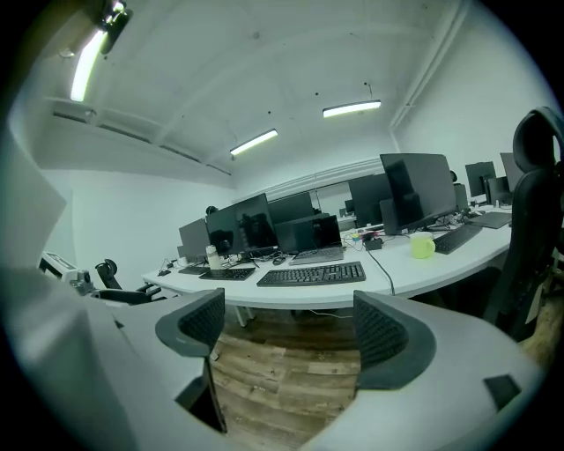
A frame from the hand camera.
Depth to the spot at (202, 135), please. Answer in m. 2.566 metres
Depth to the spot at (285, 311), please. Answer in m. 1.439 metres
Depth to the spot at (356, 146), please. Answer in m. 3.123 metres
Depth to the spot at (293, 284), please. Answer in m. 0.492 metres
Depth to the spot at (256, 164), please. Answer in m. 4.074 metres
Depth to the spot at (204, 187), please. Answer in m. 3.326 metres
